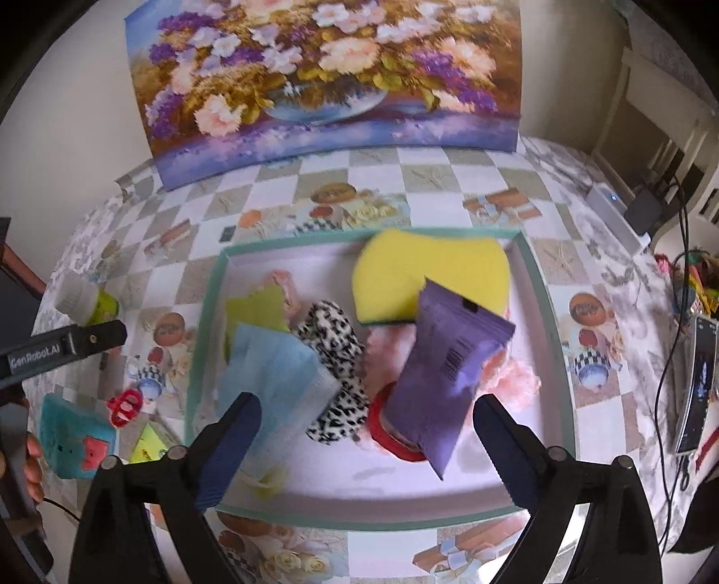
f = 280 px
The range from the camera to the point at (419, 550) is 148 mm.
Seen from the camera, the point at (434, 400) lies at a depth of 131 mm.
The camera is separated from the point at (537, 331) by 203 mm.
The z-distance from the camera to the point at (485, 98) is 266 mm.
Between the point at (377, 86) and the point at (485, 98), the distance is 151 mm.
